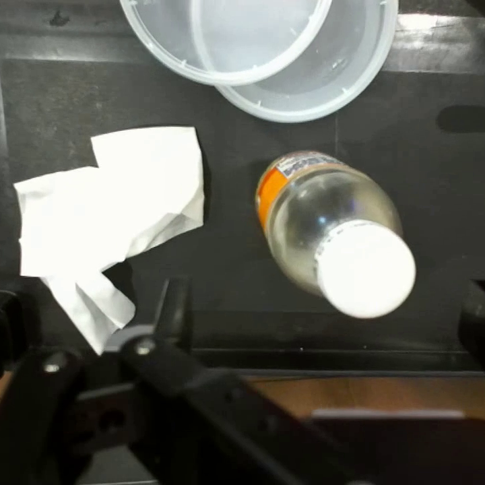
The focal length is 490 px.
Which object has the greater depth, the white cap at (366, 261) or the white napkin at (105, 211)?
The white napkin

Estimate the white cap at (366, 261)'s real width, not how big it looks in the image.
3.5cm

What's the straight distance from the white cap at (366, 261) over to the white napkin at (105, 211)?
18.4cm

